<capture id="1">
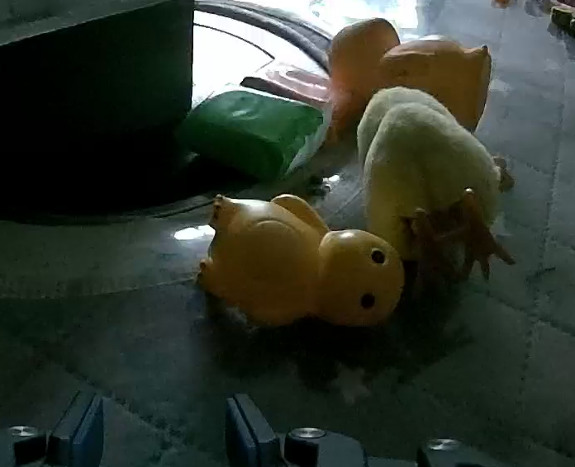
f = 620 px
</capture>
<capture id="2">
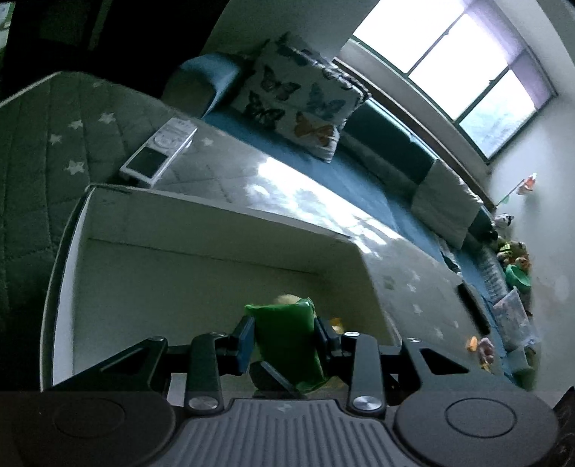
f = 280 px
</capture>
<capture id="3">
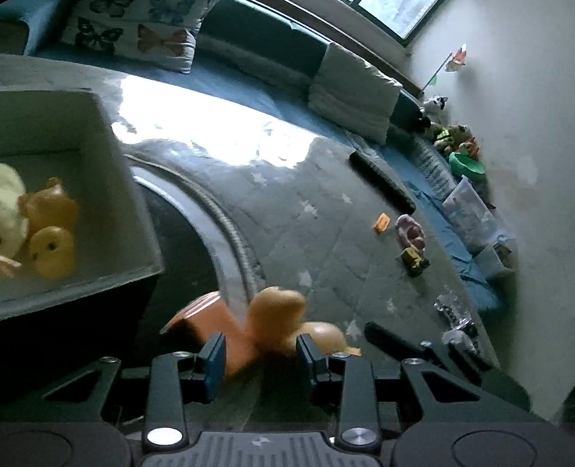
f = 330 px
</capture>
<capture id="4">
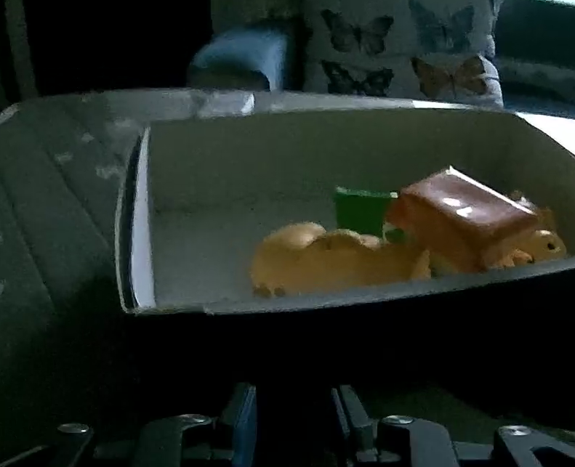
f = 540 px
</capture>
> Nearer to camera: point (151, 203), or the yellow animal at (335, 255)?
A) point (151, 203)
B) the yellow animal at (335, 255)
B
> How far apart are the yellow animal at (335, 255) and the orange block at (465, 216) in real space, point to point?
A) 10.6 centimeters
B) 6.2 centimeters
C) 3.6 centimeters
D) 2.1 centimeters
B
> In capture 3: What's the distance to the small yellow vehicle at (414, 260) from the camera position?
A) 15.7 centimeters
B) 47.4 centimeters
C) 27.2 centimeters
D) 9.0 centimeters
B
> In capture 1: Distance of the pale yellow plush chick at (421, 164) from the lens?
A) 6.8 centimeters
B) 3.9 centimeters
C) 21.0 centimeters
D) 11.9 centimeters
C
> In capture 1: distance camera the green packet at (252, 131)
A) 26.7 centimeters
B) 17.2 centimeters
A
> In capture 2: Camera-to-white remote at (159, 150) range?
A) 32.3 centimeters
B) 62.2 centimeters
A
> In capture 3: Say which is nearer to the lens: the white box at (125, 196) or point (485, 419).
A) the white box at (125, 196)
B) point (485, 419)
B
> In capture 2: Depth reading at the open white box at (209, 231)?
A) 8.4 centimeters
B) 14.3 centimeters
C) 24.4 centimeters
C
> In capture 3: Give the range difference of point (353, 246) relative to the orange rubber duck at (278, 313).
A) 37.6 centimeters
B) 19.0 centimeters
B
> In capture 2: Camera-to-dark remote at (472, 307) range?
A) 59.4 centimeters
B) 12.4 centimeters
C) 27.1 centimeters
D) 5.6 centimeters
A
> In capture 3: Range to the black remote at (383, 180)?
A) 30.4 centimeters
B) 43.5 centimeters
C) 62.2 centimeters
C
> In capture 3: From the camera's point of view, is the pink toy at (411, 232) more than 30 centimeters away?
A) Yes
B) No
A
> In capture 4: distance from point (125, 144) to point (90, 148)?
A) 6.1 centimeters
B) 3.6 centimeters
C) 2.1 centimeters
B
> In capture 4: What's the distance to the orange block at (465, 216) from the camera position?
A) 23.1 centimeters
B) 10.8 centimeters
A
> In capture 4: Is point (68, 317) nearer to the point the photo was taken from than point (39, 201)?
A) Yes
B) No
A
